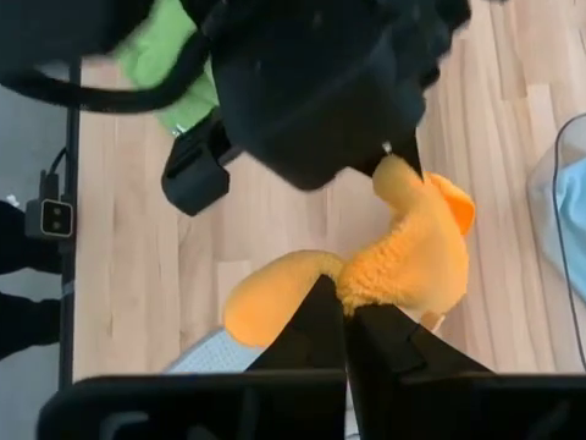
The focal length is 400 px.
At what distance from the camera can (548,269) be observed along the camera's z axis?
391 millimetres

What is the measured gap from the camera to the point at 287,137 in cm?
10.5

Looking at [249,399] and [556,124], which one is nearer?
[249,399]

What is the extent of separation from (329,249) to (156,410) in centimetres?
41.7

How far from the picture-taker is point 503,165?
415 mm

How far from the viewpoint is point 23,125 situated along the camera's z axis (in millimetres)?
1674

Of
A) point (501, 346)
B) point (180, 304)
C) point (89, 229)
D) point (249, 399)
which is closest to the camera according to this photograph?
point (249, 399)

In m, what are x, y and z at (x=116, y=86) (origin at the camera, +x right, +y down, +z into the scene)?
(-0.242, -0.184, 0.555)

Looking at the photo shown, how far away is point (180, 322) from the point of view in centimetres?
48.2

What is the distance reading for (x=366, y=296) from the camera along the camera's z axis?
91 mm

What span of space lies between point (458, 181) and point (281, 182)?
20.1 centimetres

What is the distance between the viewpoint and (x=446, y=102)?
44.0 cm

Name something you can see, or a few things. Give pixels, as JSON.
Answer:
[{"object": "yellow-orange towel", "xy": [385, 284]}]

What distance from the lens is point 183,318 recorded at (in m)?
0.48

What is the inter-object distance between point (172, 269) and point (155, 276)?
0.03 m

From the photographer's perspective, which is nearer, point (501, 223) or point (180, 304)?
point (501, 223)

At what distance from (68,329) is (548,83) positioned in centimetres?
64.4

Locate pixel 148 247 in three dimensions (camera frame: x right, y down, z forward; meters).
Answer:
(-0.182, 0.035, 0.507)
